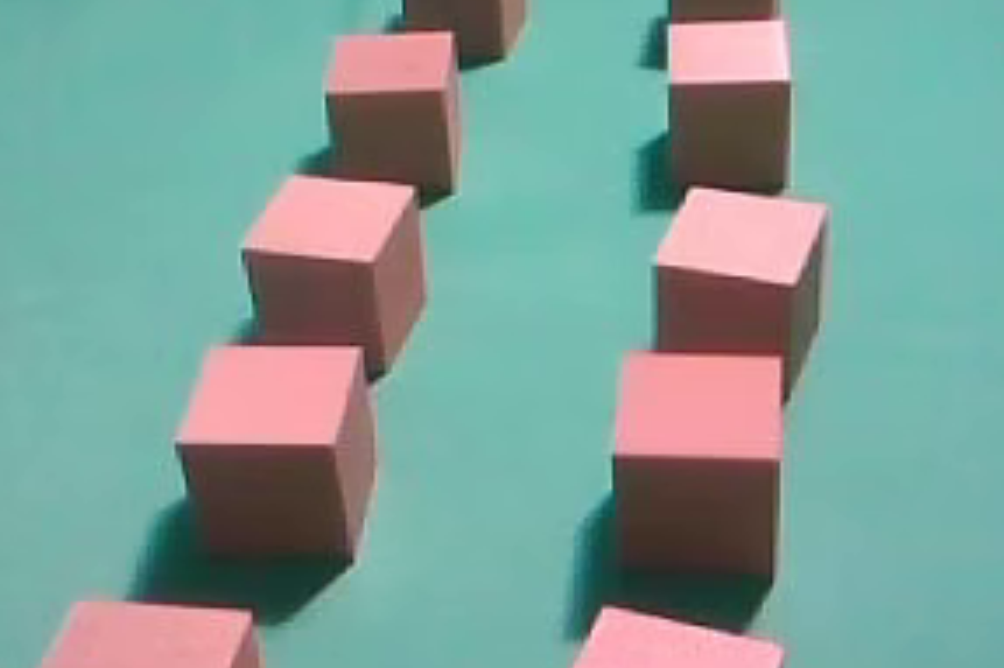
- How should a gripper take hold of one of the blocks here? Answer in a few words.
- Grip two opposite side faces.
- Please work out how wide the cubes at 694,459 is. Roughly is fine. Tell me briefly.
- I'd estimate 1 inch.
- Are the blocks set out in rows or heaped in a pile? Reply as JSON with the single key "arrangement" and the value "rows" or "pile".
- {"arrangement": "rows"}
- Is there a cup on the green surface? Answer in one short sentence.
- No, there is no cup in view.
